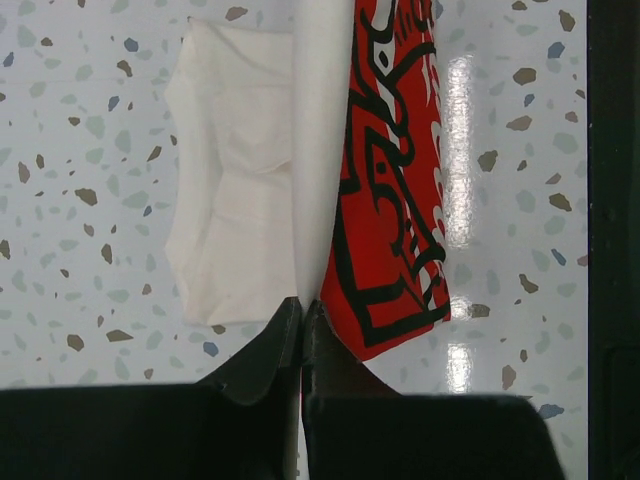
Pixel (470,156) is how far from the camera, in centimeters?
Roughly 33 centimeters from the viewpoint.
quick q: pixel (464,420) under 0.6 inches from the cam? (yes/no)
No
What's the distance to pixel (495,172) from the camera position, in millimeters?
The depth is 330 millimeters.
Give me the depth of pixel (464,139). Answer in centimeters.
The depth is 33 centimeters.
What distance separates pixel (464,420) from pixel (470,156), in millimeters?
Close to 333 millimeters.
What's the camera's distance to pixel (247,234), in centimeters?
Roughly 35 centimeters from the viewpoint.
